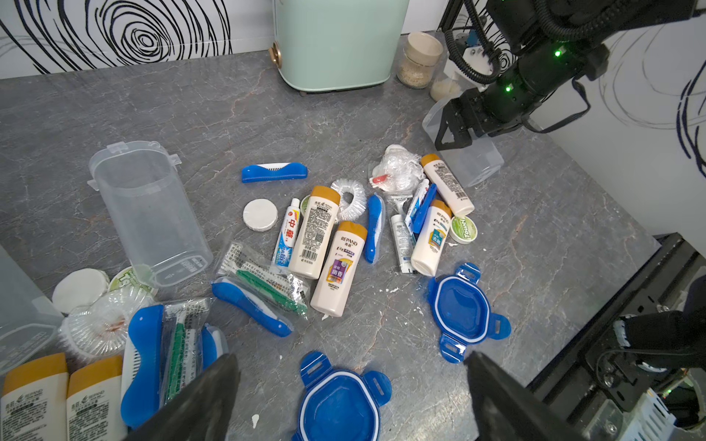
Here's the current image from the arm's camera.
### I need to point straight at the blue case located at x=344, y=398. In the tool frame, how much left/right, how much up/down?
0.7 cm left / 19.1 cm down.

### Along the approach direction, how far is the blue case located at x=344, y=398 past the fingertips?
9.5 cm.

